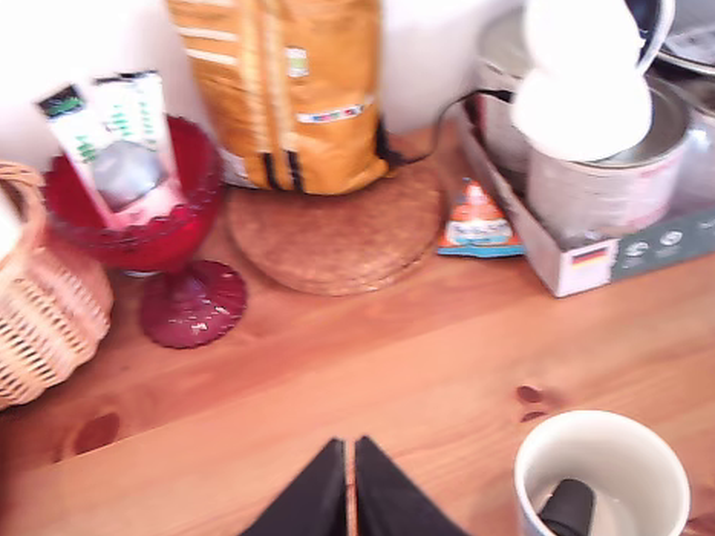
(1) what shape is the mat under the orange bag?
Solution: it's round and flat, like a disc.
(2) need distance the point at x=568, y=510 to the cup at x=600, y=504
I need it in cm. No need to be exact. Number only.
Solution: 3
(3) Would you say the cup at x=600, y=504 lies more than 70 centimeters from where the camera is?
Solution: No
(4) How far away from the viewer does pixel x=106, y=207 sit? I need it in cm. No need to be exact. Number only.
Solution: 50
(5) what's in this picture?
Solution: a wooden surface with a wicker basket, a red glass goblet holding some packets, an orange bag on a round cork-like mat, some cans in a cardboard tray and a white cup with something black inside.
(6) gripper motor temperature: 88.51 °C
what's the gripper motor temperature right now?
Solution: it's reading 88.51 °C.
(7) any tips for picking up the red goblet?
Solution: grip it gently and keep it upright, since it looks like glass and has packets in it.
